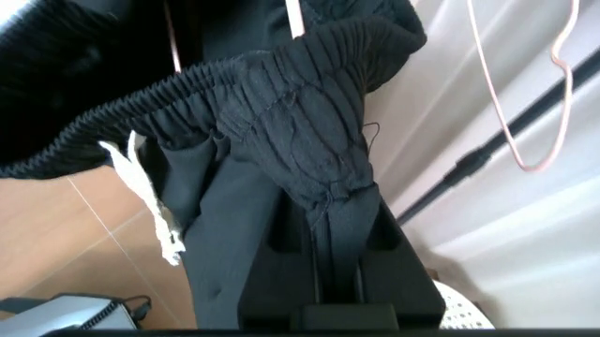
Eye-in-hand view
Q: Is the surface at (467, 281) nearer than 1.4 m to the camera or not? Write 1 for yes and 0 for no.
A: 1
Q: Which is nearer to the camera, would you say: the surface at (79, 247) or the surface at (587, 281)?
A: The surface at (587, 281) is nearer.
Q: Tell me the distance from the viewpoint to the surface at (552, 122).
A: 0.631 m or so.
Q: Along the viewing direction, how far away is the surface at (76, 203)?
A: The surface at (76, 203) sits about 1.110 m away.
Q: please estimate depth for the surface at (440, 243)
A: Approximately 1.054 m.
Q: Report the depth value at the surface at (94, 231).
A: Depth: 1.078 m.
